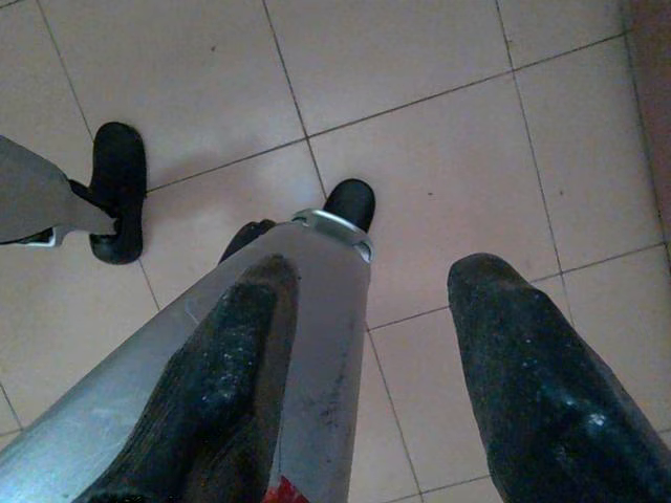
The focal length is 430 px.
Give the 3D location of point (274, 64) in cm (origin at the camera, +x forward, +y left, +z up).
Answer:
(58.4, 8.8, 25.5)

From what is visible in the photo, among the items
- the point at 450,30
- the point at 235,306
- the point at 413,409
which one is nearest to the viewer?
the point at 235,306

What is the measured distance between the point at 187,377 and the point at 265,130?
1.902ft

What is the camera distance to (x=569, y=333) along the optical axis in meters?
0.07

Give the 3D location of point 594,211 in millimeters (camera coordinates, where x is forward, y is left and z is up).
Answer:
(609, -377, 52)

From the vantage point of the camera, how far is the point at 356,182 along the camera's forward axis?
2.012ft

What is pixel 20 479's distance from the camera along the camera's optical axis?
9.2 centimetres

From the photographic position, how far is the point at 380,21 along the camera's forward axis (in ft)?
1.86

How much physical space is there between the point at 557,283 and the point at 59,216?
667mm

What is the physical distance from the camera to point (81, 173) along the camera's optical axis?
2.016ft

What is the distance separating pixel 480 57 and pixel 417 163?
0.17 meters

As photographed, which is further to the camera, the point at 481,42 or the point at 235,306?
the point at 481,42

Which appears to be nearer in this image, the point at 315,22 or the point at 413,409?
the point at 315,22

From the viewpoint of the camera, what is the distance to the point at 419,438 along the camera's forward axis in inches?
27.11

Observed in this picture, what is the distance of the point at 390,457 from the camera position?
69.5cm

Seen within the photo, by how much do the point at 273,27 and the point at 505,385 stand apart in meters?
0.62

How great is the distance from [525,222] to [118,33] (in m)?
0.64

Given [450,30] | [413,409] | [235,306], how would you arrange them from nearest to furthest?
[235,306] → [450,30] → [413,409]

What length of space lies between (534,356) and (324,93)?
1.883 ft

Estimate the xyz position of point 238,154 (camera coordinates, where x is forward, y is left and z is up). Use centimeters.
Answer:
(61.5, 14.5, 13.5)

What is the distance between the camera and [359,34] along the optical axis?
57.2cm

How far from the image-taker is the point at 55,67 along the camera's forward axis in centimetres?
59.3

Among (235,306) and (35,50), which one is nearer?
(235,306)
